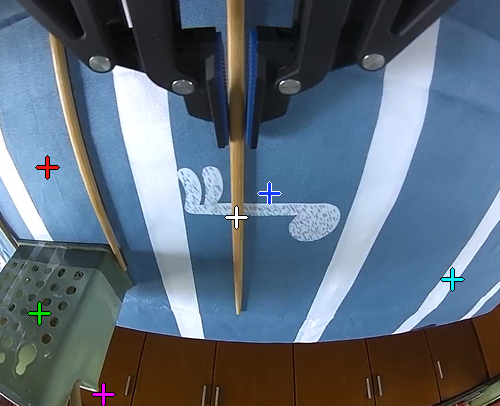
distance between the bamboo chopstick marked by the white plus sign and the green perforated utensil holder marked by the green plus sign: 6 inches
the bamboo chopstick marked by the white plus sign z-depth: 6 inches
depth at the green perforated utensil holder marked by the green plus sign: 5 inches
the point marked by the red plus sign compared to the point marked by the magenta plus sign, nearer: the point marked by the red plus sign
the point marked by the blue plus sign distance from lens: 6 inches
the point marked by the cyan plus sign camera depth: 8 inches
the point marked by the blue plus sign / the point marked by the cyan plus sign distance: 8 inches
